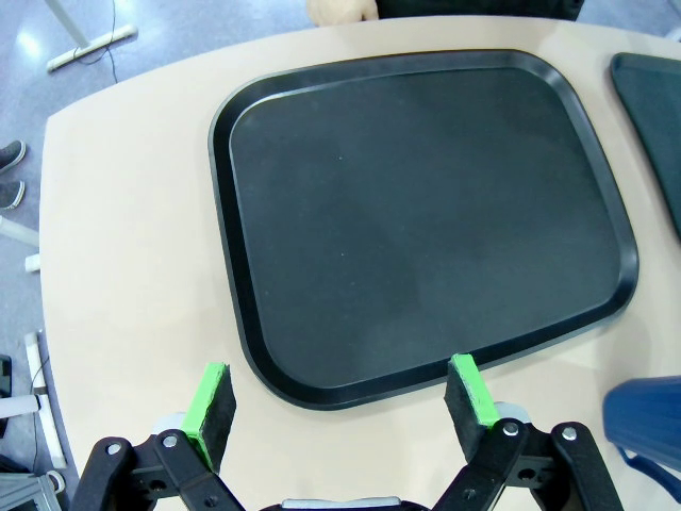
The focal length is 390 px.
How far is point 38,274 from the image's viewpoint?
111.7 cm

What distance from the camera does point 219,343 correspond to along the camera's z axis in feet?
0.880

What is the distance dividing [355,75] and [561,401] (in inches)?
12.87

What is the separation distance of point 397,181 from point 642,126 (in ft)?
1.030

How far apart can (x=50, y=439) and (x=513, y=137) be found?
155.4cm

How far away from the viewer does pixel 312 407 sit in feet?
0.812

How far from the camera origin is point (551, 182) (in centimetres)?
29.8

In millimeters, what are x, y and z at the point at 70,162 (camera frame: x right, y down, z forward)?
(-252, -94, 291)

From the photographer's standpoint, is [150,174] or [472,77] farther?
[472,77]

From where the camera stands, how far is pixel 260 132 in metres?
0.296

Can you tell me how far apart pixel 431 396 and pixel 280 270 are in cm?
14.4

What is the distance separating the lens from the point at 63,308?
26.7 centimetres

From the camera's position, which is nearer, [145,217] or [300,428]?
[300,428]

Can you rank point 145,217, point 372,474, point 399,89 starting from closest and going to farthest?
point 372,474 < point 145,217 < point 399,89

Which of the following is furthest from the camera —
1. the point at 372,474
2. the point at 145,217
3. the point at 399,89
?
the point at 399,89

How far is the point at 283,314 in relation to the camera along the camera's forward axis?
0.887 ft

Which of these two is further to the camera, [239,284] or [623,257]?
[623,257]

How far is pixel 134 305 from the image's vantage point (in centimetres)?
27.1

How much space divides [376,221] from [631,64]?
41.1 centimetres

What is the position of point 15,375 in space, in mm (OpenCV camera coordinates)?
(-1229, 429, 1040)

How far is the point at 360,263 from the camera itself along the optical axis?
27.9 cm

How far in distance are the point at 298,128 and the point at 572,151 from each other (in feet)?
0.828

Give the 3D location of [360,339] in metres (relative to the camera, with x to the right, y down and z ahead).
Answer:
(0.015, 0.054, 0.269)
